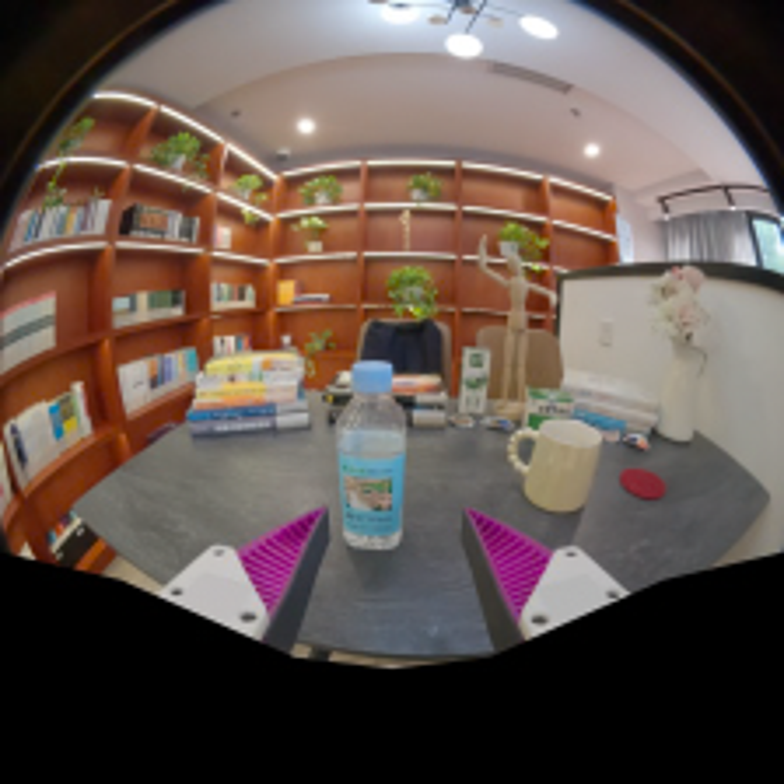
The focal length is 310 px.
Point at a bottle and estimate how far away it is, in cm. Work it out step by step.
Location: (372, 432)
Edge pixels: (341, 455), (404, 455)
Apparent size = 404 - 341 = 63 px
Real size: about 4.8 cm
Depth = focal length * real size / apparent size = 310 * 4.8 / 63 = 23.6 cm
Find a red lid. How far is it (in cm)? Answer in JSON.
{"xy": [642, 484], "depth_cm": 30.9}
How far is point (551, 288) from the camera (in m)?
2.226
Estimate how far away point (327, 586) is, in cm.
20.6
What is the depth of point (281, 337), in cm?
278.6
